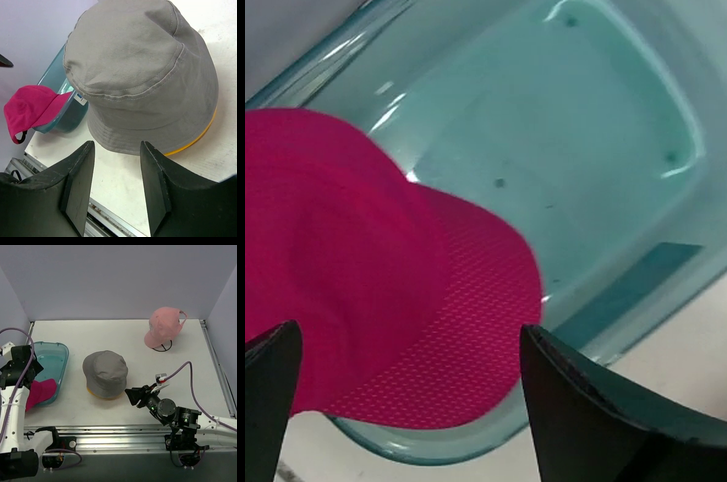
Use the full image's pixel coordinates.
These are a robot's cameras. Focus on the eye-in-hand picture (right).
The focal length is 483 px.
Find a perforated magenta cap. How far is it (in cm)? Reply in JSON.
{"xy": [307, 258], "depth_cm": 22.3}
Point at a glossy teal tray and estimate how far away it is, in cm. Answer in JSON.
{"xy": [591, 124], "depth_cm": 36.1}
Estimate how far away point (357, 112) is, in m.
0.35
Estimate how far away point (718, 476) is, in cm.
4.8
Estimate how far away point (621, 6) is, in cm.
34.8
